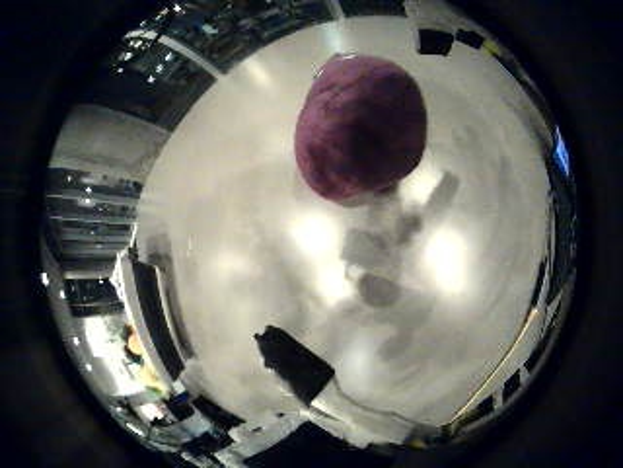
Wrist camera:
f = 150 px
The spot at (409,227) is how far from the camera? A rough figure will do. About 11 centimeters
Give an estimate of the distance between the spot at (318,330) and the spot at (326,303). A rough figure will do. About 3 centimeters
How far away from the viewer does the spot at (326,303) sit? A rough figure will do. About 13 centimeters
